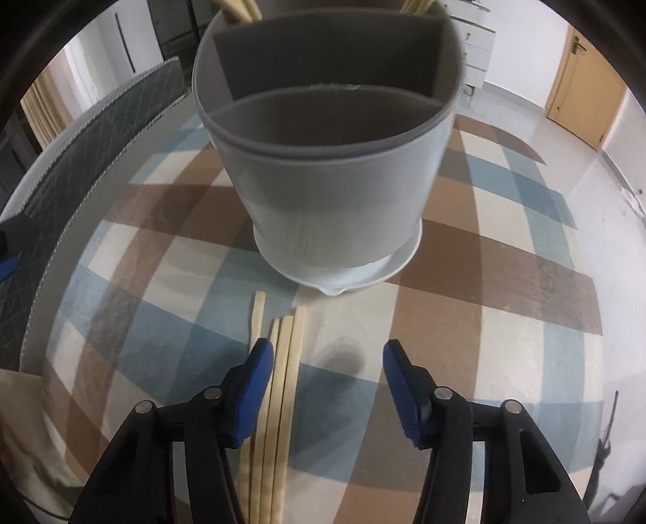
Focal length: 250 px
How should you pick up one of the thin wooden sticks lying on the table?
Close your jaws gently around the middle of a single stick and lift it slowly so that it doesn't snap or drag the others along.
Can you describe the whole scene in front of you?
You are looking at a table with a blue, brown and cream checked covering, where a grey container stands near several loose wooden sticks. More sticks poke out of the top of the container, and your two dark jaws with blue tips reach in from the bottom. A quilted dark chair is on the left, with white drawers and a wooden door in the background.
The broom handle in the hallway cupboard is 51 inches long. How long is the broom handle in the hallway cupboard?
The broom handle in the hallway cupboard is 51 inches long.
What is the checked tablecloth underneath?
The checked tablecloth is under the grey holder with its white base and the loose wooden sticks.
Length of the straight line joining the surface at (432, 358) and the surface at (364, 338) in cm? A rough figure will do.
4 centimeters
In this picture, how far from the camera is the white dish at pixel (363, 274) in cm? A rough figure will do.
14 centimeters
